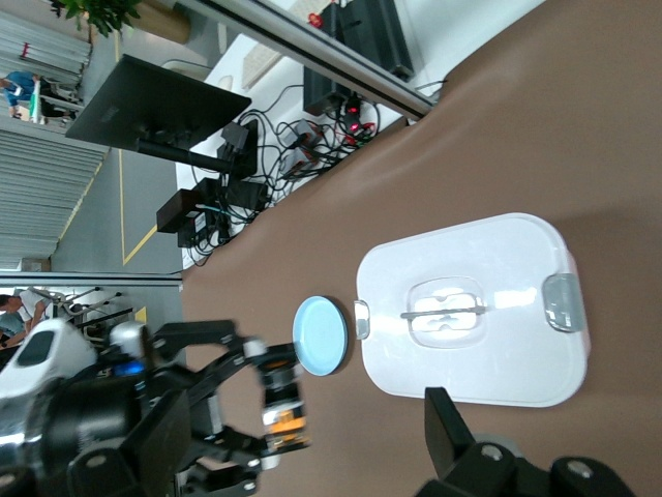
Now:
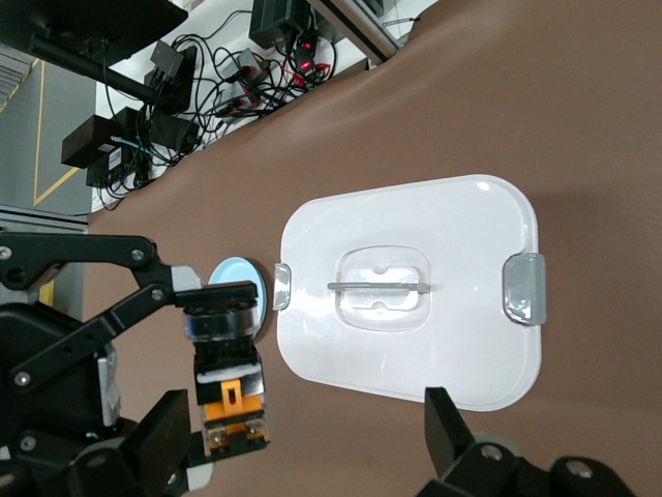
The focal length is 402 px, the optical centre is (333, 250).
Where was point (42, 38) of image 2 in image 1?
[143, 140]
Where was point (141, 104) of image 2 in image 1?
[218, 174]
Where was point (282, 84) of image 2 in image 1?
[336, 144]
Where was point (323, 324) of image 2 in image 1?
[400, 347]
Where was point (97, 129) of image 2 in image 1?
[184, 201]
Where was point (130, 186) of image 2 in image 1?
[215, 244]
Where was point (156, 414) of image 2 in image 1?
on the gripper
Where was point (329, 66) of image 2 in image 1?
[374, 124]
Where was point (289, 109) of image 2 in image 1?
[344, 165]
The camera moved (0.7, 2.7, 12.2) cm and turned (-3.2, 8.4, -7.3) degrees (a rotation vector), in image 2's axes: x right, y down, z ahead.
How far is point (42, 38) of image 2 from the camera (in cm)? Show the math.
In image 1: (143, 140)
Lens distortion: small
With the camera's turn undone = (143, 140) rotated by (3.2, -8.4, 7.3) degrees = (80, 75)
Disparity in x = 80 − 42 = 38 px
Pixels from centre = 80 − 333 = -253 px
Depth = (focal length × move right − pixels from centre × move ahead) ÷ disparity = (402 × 0.7 − (-253) × 12.2) ÷ 38 = (281.4 − (-3086.6)) ÷ 38 = 3368 ÷ 38 = 88.6 cm
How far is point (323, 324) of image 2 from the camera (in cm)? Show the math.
In image 1: (400, 347)
Lens distortion: small
With the camera's turn undone = (400, 347) rotated by (3.2, -8.4, 7.3) degrees = (329, 326)
Disparity in x = 329 − 323 = 6 px, too small to triangulate
Depth by eye ≈ 50.1 cm
